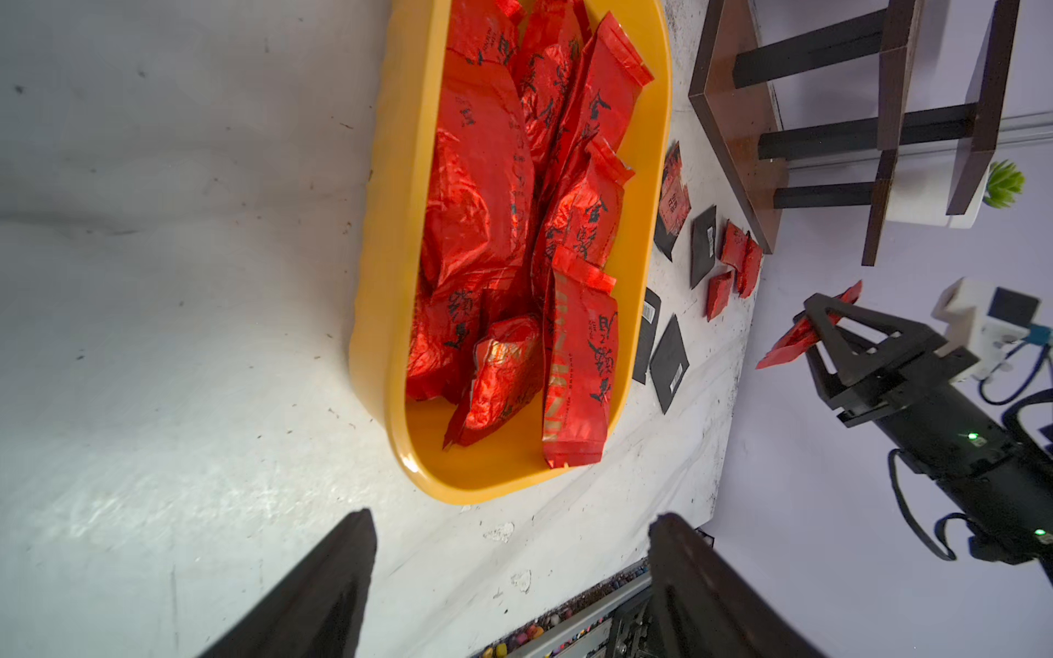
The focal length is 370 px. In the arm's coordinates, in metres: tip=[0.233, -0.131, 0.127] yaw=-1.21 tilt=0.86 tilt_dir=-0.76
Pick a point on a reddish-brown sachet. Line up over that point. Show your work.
Reddish-brown sachet: pixel (510, 375)
Where the gripper would land: (421, 469)
Error right in the image ≈ 0.063 m
Error up in the image ≈ 0.015 m
Image right, in the arm's axes = (cos(yaw), sin(yaw)) = (cos(-1.21), sin(-1.21)) = (0.353, -0.936)
Image up, in the arm's axes = (-sin(yaw), cos(yaw)) = (0.936, 0.353)
Move = error right * image right + error up * image up = 0.063 * (0.353, -0.936) + 0.015 * (0.936, 0.353) = (0.036, -0.054) m
Goal = tip + move = (0.233, -0.131) + (0.036, -0.054) = (0.269, -0.185) m
Distance to move = sqrt(0.036^2 + (-0.054)^2) = 0.065 m
Lined up before the move (within 0.02 m)? 0.065 >= 0.02, so no
